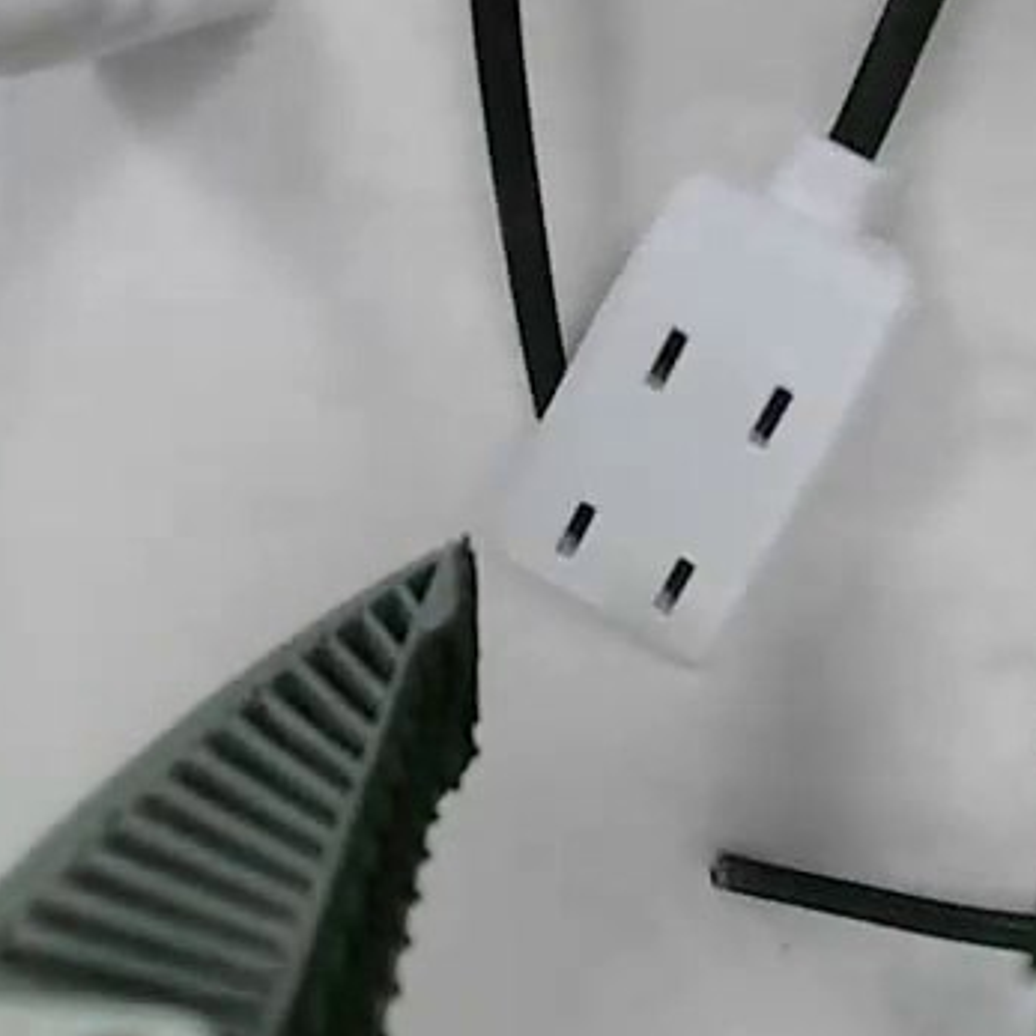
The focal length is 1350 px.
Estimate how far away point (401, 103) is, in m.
0.148
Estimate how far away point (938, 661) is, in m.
0.152
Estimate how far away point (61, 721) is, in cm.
18.7
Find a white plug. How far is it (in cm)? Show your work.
Pixel: (738, 338)
Opposite edges: (602, 312), (828, 445)
Apparent size = sqrt((828 - 602)**2 + (445 - 312)**2) = 262 px
Physical size ~ 2.6 cm
Depth = focal length * physical size / apparent size = 1350 * 2.6 / 262 = 13.4 cm
